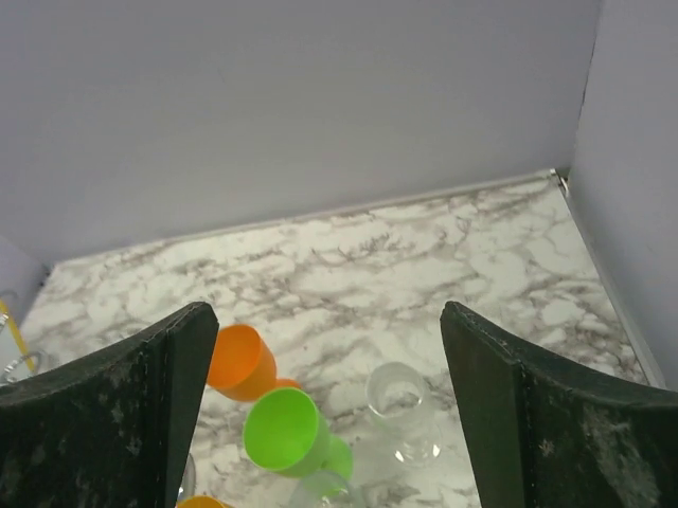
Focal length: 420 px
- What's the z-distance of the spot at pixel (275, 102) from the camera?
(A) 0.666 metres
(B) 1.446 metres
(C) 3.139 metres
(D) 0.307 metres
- A
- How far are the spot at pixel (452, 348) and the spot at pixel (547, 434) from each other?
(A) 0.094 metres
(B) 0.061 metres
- B
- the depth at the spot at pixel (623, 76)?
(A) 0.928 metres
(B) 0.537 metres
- B
